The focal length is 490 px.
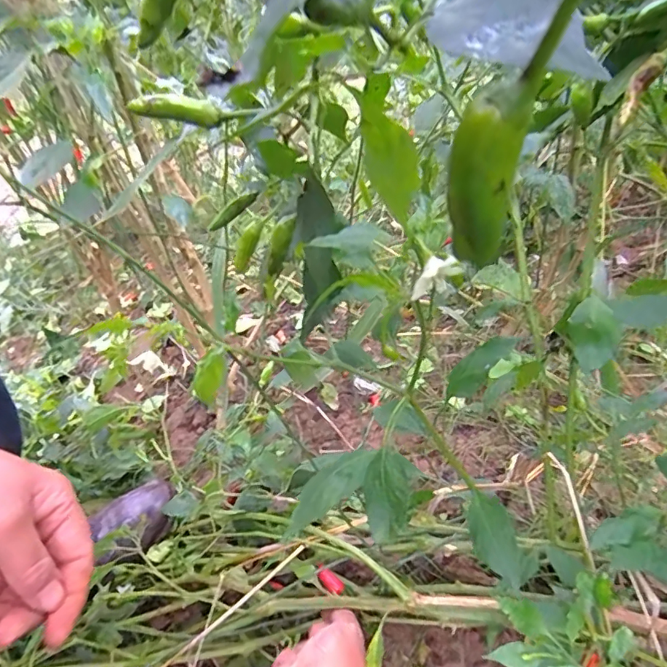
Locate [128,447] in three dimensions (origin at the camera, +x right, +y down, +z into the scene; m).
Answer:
(-0.274, 0.153, 0.675)

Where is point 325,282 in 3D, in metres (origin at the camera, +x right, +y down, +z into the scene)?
(-0.003, -0.020, 0.193)

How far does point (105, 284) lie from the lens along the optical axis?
88.8cm

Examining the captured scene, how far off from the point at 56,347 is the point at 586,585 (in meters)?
0.887

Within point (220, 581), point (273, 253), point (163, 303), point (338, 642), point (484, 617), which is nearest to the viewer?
point (273, 253)

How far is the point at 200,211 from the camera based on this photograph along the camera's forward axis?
550 millimetres

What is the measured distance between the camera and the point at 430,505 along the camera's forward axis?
38.2 cm

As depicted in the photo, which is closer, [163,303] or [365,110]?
[365,110]

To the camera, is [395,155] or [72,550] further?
[72,550]

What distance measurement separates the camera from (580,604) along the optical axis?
245 millimetres

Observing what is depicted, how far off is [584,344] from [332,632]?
9.75 inches

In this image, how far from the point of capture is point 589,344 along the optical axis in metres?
0.257

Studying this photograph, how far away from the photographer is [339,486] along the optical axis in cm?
22.6

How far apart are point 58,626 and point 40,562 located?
3.6 cm

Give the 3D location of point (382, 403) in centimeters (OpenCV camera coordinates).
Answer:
(6.1, 8.7, 61.0)

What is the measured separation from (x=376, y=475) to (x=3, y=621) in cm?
19.9

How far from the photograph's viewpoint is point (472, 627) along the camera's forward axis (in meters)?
0.381

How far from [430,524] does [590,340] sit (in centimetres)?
20.8

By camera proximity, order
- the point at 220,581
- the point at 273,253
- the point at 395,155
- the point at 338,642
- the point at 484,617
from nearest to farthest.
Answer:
the point at 395,155
the point at 273,253
the point at 338,642
the point at 484,617
the point at 220,581

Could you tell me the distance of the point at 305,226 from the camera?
19.9cm

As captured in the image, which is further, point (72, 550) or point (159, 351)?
point (159, 351)

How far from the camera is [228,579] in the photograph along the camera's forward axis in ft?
1.428

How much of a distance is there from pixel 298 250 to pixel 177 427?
48.6 cm
